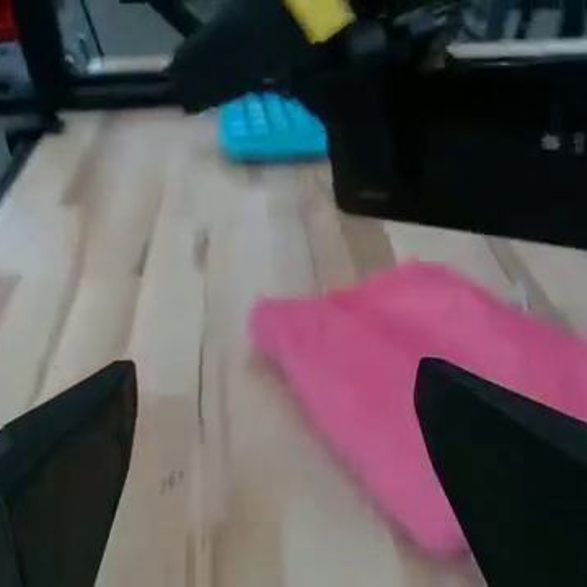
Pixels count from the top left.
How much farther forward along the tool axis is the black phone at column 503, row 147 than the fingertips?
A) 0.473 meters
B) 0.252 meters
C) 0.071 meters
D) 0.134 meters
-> D
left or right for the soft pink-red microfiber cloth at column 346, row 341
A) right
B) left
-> A
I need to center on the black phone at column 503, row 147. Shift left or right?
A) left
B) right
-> B
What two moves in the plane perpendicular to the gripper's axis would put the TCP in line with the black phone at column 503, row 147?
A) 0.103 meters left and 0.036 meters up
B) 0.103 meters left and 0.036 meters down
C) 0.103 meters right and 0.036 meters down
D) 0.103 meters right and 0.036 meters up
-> D
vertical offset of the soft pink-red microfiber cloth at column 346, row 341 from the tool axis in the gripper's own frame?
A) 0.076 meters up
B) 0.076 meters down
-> B
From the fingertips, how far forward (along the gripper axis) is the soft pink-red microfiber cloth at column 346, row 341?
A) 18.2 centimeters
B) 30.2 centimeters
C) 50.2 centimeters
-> A
